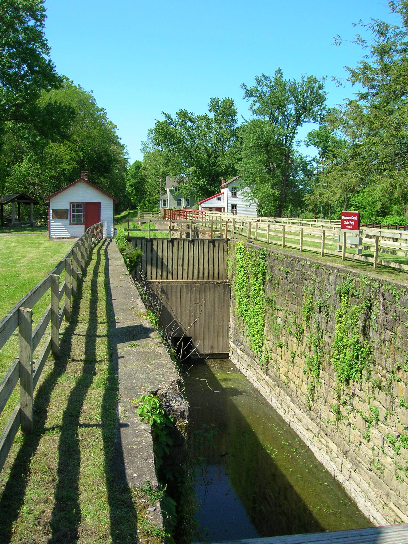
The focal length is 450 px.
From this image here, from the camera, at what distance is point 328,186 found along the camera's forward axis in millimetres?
27859

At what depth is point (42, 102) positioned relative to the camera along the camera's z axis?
167 ft

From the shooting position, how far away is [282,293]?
12922 mm

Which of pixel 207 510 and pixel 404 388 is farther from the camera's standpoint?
pixel 207 510

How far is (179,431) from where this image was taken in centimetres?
454

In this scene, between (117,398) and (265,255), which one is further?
(265,255)

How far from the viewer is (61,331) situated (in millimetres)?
6629

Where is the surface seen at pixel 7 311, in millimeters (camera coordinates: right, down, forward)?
(-3326, 664, 7570)

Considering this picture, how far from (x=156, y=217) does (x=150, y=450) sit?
115 feet

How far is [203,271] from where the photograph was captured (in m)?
19.7

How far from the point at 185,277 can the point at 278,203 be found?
23.2m

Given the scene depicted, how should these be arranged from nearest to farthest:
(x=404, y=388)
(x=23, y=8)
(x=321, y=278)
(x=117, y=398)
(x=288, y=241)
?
(x=117, y=398) < (x=404, y=388) < (x=321, y=278) < (x=288, y=241) < (x=23, y=8)

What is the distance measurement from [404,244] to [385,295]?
192 centimetres

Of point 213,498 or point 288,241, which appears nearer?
point 213,498

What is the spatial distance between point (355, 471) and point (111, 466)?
275 inches

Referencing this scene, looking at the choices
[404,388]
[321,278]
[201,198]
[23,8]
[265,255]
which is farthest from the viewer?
[201,198]

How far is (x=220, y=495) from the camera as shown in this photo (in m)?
9.26

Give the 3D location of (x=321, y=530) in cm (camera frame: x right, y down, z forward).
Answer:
(211, 466, 803)

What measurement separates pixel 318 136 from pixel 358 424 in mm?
42280

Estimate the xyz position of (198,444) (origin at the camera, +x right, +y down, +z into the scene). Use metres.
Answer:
(-0.11, 3.19, 8.26)

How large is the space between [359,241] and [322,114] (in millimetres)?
32985

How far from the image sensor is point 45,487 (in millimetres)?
3137

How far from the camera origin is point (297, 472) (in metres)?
10.1
